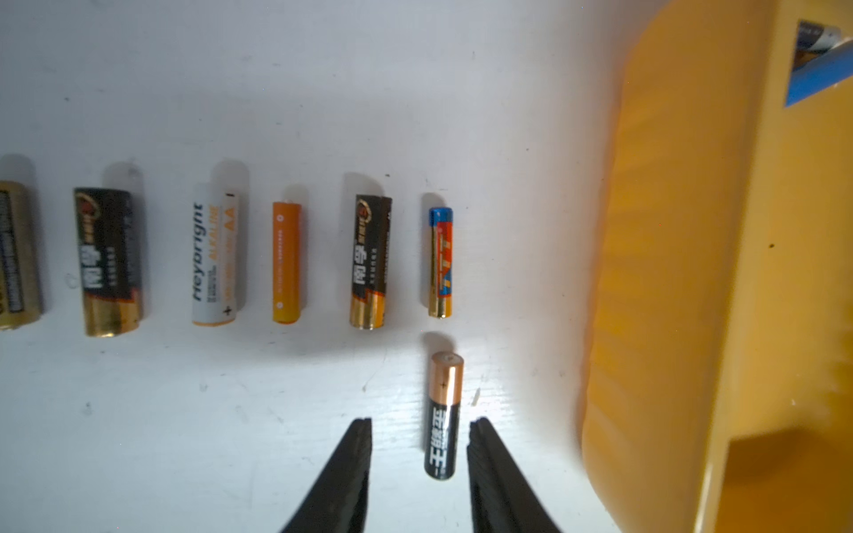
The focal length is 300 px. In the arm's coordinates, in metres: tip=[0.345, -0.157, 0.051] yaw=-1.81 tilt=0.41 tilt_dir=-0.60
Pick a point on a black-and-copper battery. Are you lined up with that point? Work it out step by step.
Black-and-copper battery: pixel (443, 414)
Spot straight below the gripper: (410, 375)
Error right in the image ≈ 0.012 m
Error up in the image ≈ -0.011 m
Image right, in the arm's axes = (cos(yaw), sin(yaw)) = (cos(-1.81), sin(-1.81)) = (-0.237, -0.972)
Image up, in the arm's axes = (-sin(yaw), cos(yaw)) = (0.972, -0.237)
Move = error right × image right + error up × image up = 0.012 × (-0.237, -0.972) + (-0.011) × (0.972, -0.237) = (-0.014, -0.009) m
Target = tip + move = (0.345, -0.157) + (-0.014, -0.009) = (0.331, -0.166) m
Length of the move = √((-0.014)² + (-0.009)²) = 0.017 m
Lined up (within 0.02 m)? 0.017 < 0.02, so yes
